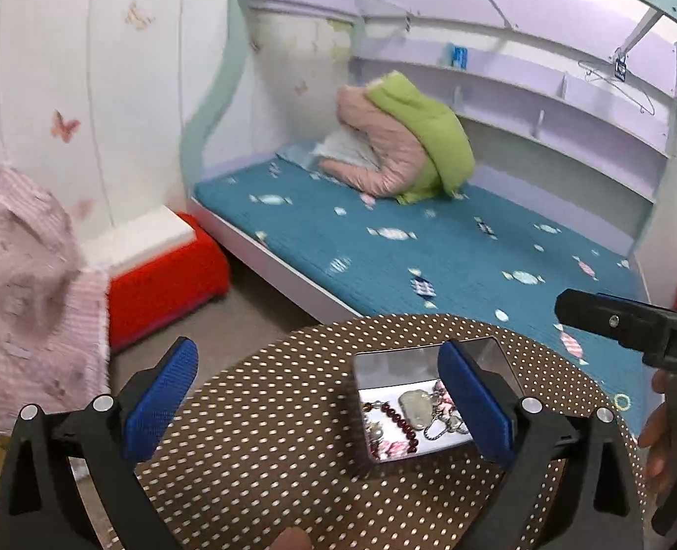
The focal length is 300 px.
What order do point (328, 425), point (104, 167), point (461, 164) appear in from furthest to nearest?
point (461, 164) → point (104, 167) → point (328, 425)

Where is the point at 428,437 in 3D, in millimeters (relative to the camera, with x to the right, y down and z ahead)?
(85, 152, 245)

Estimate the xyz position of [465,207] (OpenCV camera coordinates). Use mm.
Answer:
(594, -305, 1298)

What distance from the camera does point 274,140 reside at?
150.0 centimetres

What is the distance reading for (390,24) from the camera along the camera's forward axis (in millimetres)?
1335

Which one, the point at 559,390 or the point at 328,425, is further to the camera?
the point at 559,390

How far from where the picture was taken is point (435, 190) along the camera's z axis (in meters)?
1.323

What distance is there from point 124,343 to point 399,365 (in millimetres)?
1147

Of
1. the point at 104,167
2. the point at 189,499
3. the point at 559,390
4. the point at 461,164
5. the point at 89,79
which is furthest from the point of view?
the point at 461,164

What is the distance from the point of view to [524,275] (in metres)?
0.924

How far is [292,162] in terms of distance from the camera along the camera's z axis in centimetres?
152.2

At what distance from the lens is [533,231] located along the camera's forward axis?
1.185 meters

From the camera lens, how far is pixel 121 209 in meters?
1.033

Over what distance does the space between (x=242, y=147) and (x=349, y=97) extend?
584 mm

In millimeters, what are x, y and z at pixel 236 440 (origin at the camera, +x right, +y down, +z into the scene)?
(-87, 150, 230)

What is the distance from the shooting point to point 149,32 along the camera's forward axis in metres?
0.712

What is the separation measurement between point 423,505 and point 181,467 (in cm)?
20.9

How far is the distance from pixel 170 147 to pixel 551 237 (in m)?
1.781

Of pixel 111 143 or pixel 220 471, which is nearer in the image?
pixel 220 471

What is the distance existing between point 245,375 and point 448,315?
0.256 metres

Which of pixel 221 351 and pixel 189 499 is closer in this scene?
pixel 189 499

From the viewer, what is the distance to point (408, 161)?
1161mm

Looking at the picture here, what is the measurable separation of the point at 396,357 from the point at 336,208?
0.989 metres
